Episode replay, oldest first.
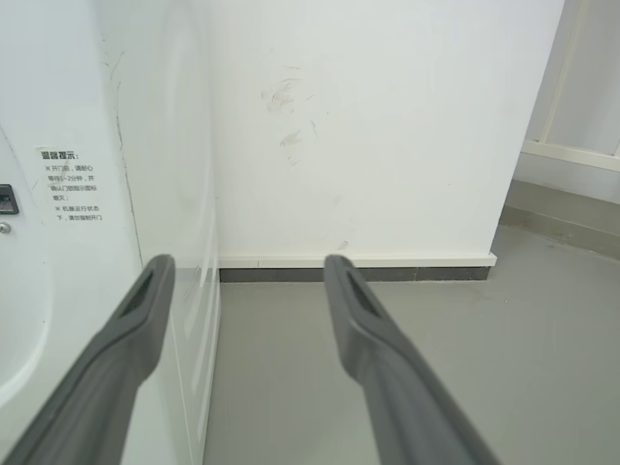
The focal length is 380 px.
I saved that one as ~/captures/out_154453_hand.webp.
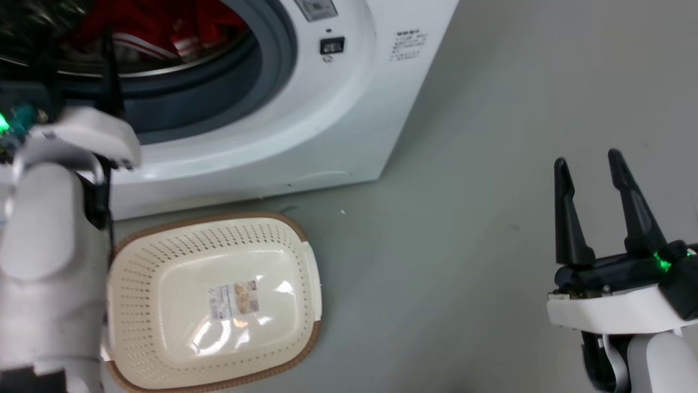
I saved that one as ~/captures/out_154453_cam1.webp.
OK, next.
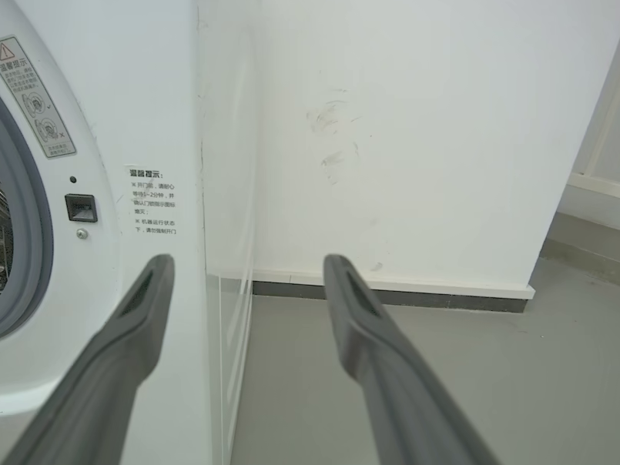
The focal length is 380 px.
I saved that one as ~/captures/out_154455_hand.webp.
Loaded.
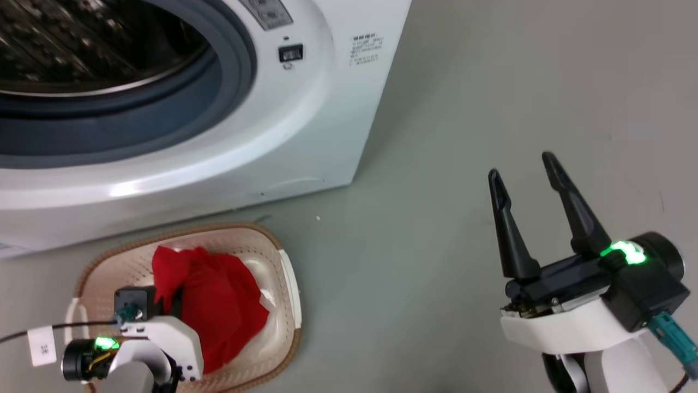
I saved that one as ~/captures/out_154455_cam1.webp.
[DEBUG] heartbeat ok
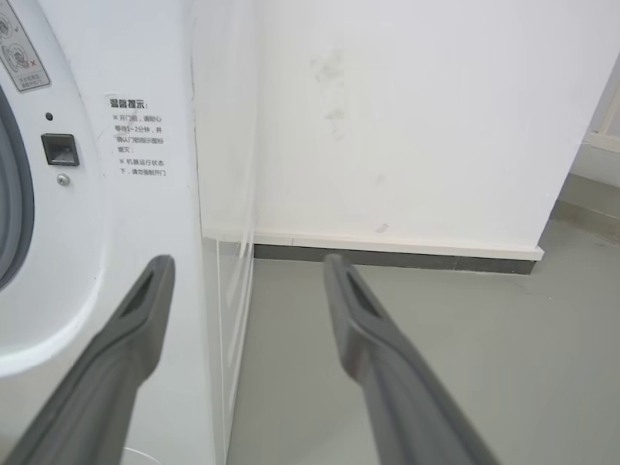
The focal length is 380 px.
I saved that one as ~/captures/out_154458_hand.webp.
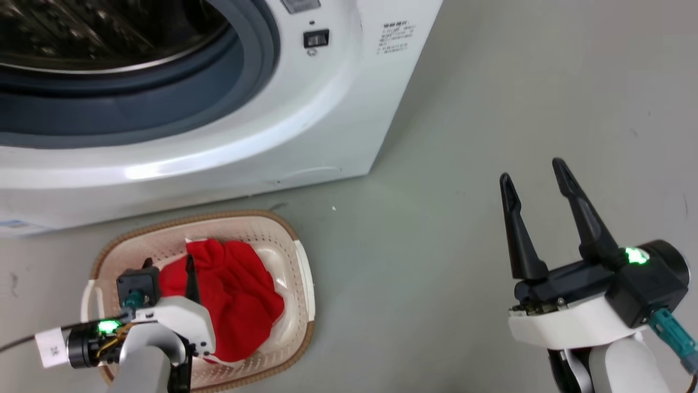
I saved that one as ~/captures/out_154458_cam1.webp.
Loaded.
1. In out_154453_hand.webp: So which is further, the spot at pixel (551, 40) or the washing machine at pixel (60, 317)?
The spot at pixel (551, 40).
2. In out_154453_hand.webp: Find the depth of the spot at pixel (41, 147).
20.5 cm.
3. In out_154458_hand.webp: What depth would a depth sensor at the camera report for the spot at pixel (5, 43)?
20.4 cm.
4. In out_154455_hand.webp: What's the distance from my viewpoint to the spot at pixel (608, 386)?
84.6 cm.
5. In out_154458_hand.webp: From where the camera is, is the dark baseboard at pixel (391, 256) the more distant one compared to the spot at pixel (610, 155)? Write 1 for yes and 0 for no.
0
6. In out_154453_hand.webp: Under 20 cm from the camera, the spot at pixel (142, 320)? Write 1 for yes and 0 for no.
1
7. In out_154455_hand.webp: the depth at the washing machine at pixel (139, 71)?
21.4 cm.
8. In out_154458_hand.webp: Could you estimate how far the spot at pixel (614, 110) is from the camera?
128.0 cm.
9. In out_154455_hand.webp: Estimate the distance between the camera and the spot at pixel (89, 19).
20.0 cm.
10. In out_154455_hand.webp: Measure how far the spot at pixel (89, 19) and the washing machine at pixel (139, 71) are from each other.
3.8 cm.
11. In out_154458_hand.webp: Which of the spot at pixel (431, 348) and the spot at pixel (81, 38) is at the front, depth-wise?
The spot at pixel (81, 38).
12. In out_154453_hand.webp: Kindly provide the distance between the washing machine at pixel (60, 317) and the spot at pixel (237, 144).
62.4 cm.
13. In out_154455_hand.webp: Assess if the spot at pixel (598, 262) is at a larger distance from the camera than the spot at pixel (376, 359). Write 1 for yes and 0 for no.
1
